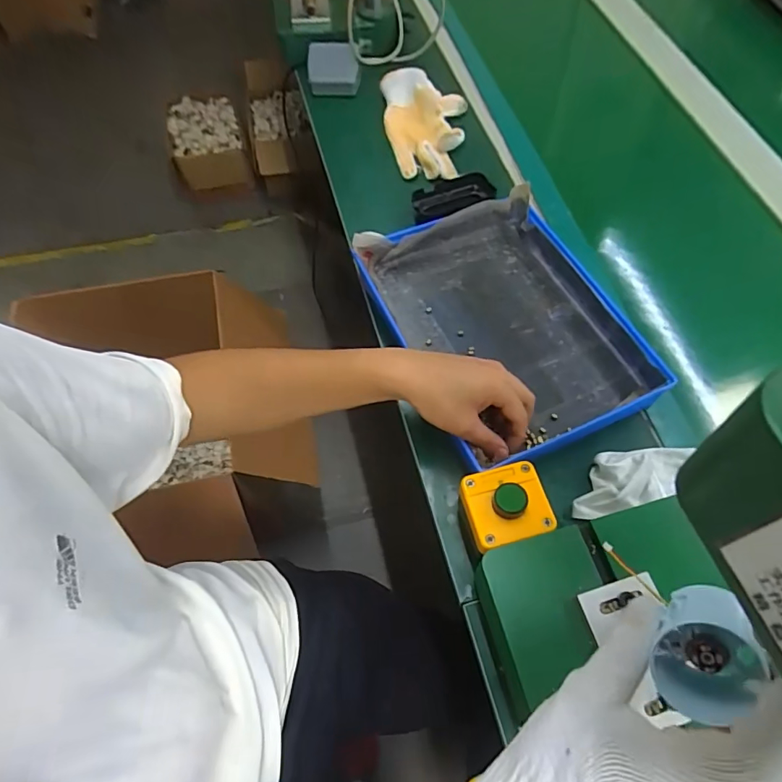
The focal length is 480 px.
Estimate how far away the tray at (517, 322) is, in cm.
53.3
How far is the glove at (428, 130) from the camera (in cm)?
68.5
